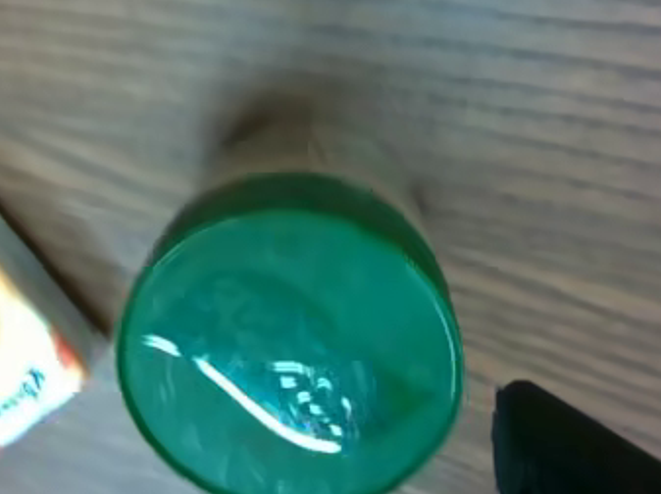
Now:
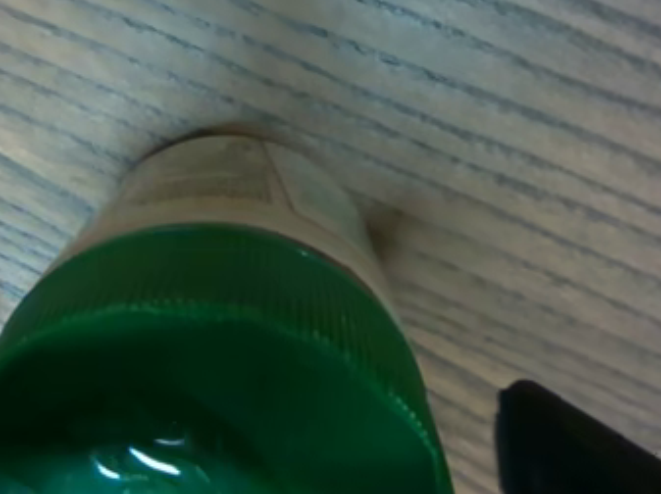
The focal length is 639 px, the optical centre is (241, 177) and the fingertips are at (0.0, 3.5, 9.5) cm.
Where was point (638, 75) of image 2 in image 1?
[598, 2]
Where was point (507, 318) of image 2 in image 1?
[541, 225]
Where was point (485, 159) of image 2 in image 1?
[489, 97]
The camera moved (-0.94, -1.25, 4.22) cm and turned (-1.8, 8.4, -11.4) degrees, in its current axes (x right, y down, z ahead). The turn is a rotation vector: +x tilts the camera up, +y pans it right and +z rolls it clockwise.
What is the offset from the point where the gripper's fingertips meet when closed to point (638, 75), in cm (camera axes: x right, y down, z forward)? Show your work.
Same point in image 1: (598, 2)
Lens distortion: small
Without the rotation = (598, 2) rotated by (1.8, -8.4, 11.4) degrees = (513, 54)
Shift in x = 513 - 638 = -125 px
Pixels from centre = 513 - 241 = 272 px
Depth = (focal length · move right - pixels from centre · move ahead) / shift = (639 · (-0.94) - 272 · 4.22) / (-125) = (-600.66 - 1147.84) / (-125) = -1748.5 / (-125) = 14.0 cm
Right of the camera = (x - centre x) · depth / focal length = (638 - 241) · 14.0 / 639 = 8.7 cm
Down from the camera = (y - centre y) · depth / focal length = (75 - 177) · 14.0 / 639 = -2.2 cm
Offset = (right, down, depth) - fingertips = (8.7, -2.2, 14.0) - (0.0, 3.5, 9.5) = (8.7, -5.7, 4.5) cm
Between the fingers? no
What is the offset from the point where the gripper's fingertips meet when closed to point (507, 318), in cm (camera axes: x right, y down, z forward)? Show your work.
Same point in image 1: (541, 225)
Lens distortion: small
Without the rotation = (541, 225) rotated by (1.8, -8.4, 11.4) degrees = (421, 249)
Shift in x = 421 - 507 = -86 px
Pixels from centre = 421 - 241 = 180 px
Depth = (focal length · move right - pixels from centre · move ahead) / shift = (639 · (-0.94) - 180 · 4.22) / (-86) = (-600.66 - 759.6) / (-86) = -1360.26 / (-86) = 15.8 cm
Right of the camera = (x - centre x) · depth / focal length = (507 - 241) · 15.8 / 639 = 6.6 cm
Down from the camera = (y - centre y) · depth / focal length = (318 - 177) · 15.8 / 639 = 3.5 cm
Offset = (right, down, depth) - fingertips = (6.6, 3.5, 15.8) - (0.0, 3.5, 9.5) = (6.6, 0.0, 6.3) cm
Between the fingers? no
